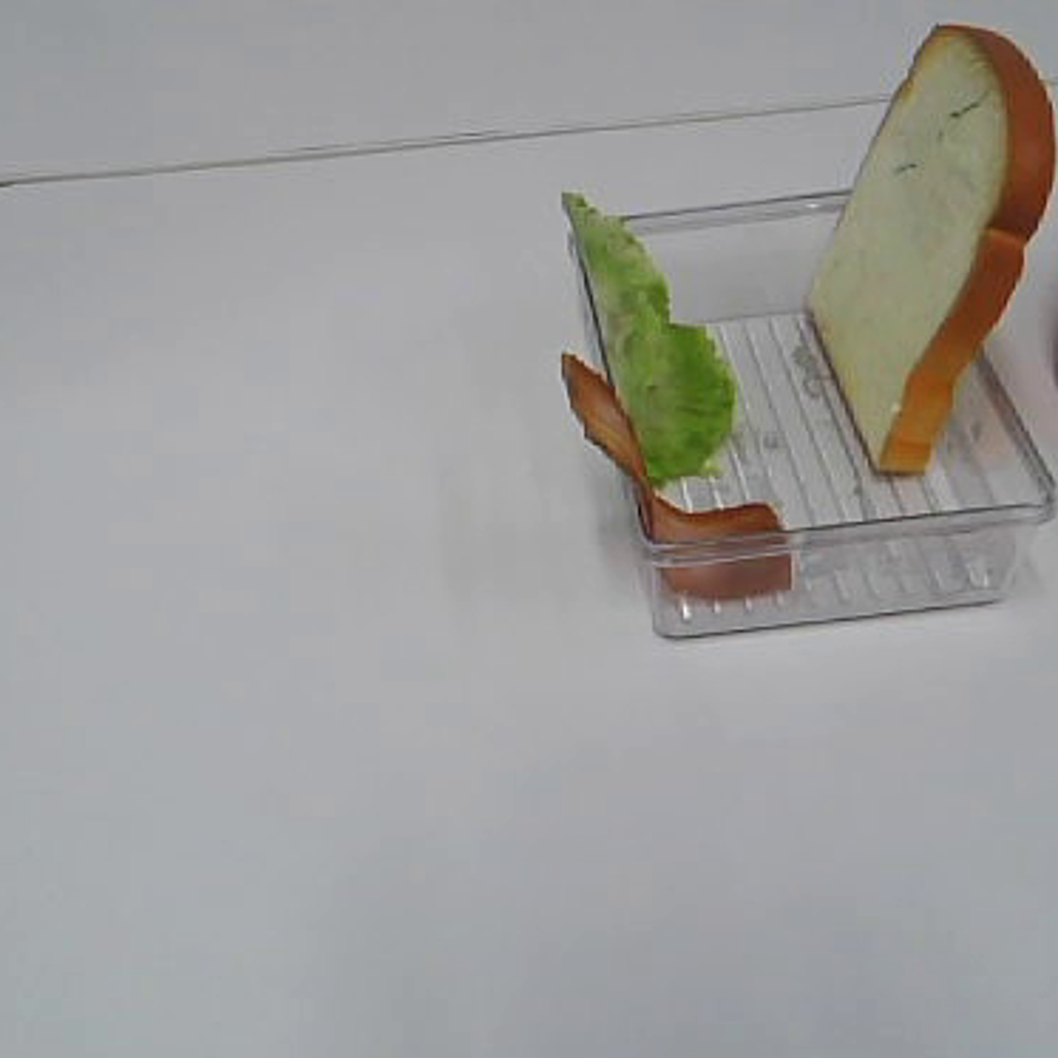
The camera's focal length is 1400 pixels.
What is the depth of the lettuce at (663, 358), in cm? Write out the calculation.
True size: about 10.1 cm
Edge pixels: (606, 215), (708, 471)
Apparent size = sqrt((708 - 606)^2 + (471 - 215)^2) = 276 px
Depth = focal length * true size / apparent size = 1400 * 10.1 / 276 = 51.2 cm
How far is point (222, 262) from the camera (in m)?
0.641
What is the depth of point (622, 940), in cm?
40.0
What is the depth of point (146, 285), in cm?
63.1
